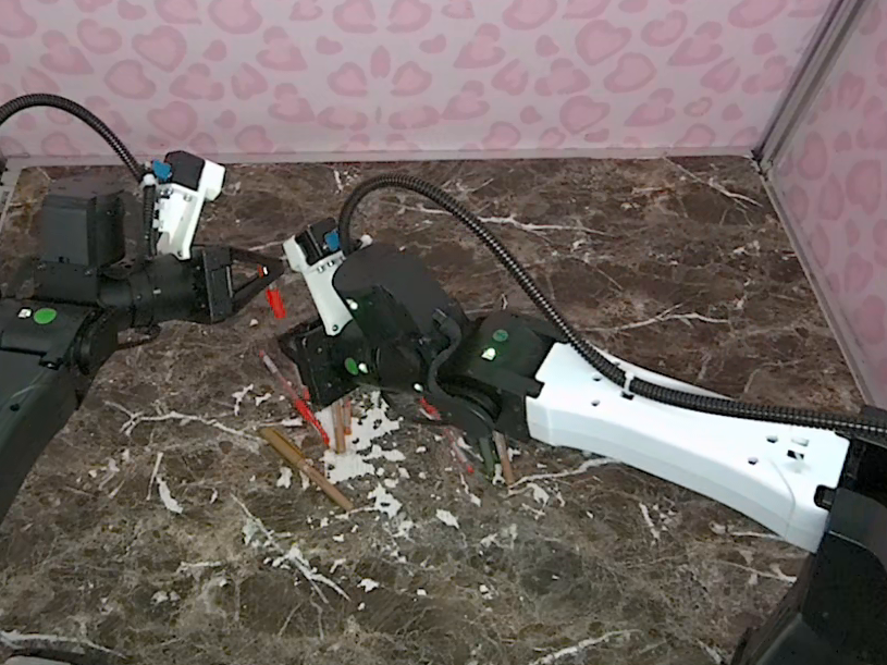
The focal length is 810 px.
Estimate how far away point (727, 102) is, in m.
1.201
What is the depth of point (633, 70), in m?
1.153
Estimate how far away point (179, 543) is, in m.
0.872
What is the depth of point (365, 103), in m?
1.197
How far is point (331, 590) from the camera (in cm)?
83.8
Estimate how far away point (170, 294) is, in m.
0.672
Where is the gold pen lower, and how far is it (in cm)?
(286, 448), 93.2 cm
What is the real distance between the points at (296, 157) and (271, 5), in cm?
25.6
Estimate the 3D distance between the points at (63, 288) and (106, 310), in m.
0.037
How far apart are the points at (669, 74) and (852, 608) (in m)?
0.852
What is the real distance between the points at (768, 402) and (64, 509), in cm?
82.4
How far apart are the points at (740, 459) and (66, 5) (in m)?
0.941
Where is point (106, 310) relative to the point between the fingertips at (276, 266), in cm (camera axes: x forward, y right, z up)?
-15.6, -11.6, -2.6
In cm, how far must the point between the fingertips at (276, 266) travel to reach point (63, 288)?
21.3
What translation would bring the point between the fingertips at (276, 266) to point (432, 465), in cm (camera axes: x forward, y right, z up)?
15.6, 16.4, -23.3
